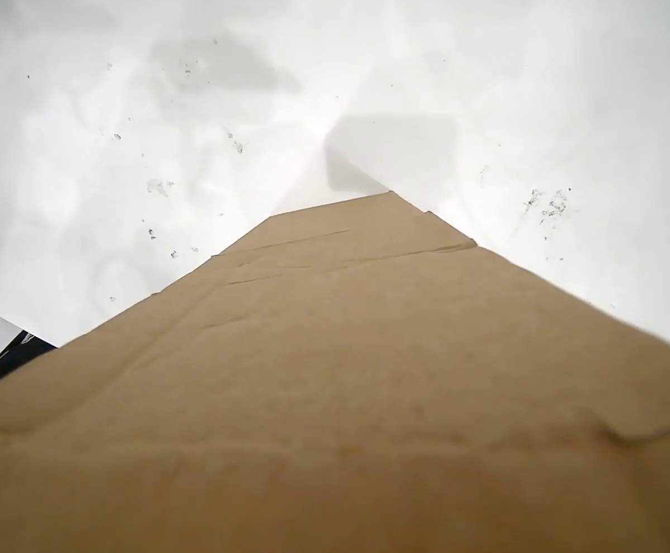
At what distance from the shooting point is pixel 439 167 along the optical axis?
15.7 cm

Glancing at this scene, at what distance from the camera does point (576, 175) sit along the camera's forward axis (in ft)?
0.505

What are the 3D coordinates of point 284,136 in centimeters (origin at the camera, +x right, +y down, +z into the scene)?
(-3.3, -8.2, 15.4)

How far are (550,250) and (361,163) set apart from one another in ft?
0.442

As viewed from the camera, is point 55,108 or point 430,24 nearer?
point 430,24

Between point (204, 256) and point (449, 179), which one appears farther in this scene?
point (204, 256)

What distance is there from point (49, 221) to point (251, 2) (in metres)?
0.212

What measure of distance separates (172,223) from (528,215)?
235mm

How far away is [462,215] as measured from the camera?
167 mm

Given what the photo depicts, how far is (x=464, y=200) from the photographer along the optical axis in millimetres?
164

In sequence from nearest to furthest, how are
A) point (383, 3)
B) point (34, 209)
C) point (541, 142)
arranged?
1. point (383, 3)
2. point (541, 142)
3. point (34, 209)

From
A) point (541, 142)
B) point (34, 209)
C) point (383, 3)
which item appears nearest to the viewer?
point (383, 3)

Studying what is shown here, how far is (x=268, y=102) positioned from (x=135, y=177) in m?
0.104

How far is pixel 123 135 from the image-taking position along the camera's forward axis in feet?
0.511

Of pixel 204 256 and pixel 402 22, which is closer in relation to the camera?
pixel 402 22

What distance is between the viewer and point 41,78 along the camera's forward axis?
141 millimetres

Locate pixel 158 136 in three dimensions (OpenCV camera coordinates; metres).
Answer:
(-0.113, -0.087, 0.156)

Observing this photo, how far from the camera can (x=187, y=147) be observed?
0.158m

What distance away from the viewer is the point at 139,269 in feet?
0.643

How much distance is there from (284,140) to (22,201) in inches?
8.28

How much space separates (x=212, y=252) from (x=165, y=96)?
0.101m

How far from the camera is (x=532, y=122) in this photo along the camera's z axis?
0.145m

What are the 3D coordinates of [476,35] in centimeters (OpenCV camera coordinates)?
(7.3, -12.4, 13.0)
